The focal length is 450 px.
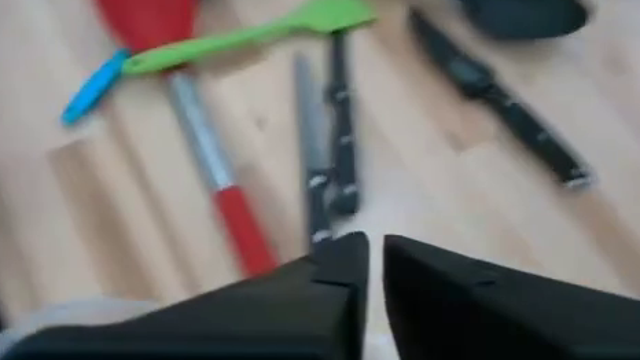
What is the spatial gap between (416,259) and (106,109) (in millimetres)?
312

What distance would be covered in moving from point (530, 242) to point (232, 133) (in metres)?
0.234

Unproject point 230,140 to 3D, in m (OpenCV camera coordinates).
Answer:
(-0.066, -0.029, 0.331)

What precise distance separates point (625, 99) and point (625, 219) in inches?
4.58

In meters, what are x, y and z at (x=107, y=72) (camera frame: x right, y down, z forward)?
(-0.156, -0.080, 0.331)

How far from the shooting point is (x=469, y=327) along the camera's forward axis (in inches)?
2.46

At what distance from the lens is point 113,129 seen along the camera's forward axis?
32.5cm

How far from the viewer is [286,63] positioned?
36.2 cm

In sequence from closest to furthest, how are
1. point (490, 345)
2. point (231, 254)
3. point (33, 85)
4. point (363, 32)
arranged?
1. point (490, 345)
2. point (231, 254)
3. point (33, 85)
4. point (363, 32)

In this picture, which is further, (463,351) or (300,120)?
(300,120)

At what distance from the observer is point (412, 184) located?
332mm

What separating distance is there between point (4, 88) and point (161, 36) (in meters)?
0.119

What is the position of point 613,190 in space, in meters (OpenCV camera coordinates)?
(0.235, 0.008, 0.347)

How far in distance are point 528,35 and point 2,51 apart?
0.422 metres

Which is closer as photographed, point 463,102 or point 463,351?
point 463,351

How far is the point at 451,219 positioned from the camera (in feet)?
1.063

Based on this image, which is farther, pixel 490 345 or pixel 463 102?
pixel 463 102

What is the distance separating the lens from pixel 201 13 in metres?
0.374

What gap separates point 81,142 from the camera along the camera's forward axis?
319 mm

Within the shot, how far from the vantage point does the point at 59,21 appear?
35.7 centimetres

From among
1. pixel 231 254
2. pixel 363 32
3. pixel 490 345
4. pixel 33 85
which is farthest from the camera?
pixel 363 32

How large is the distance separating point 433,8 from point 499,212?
19.7 cm

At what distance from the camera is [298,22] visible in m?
0.370
